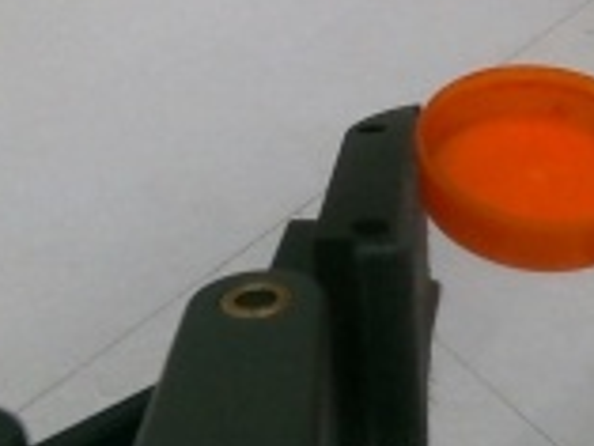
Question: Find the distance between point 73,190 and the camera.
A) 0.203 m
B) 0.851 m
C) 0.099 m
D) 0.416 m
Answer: A) 0.203 m

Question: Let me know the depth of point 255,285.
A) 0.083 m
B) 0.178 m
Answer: A) 0.083 m

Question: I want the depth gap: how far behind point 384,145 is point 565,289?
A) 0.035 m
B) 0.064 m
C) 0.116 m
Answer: B) 0.064 m

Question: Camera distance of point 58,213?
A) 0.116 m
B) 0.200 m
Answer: B) 0.200 m

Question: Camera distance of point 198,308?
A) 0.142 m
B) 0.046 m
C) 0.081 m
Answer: C) 0.081 m

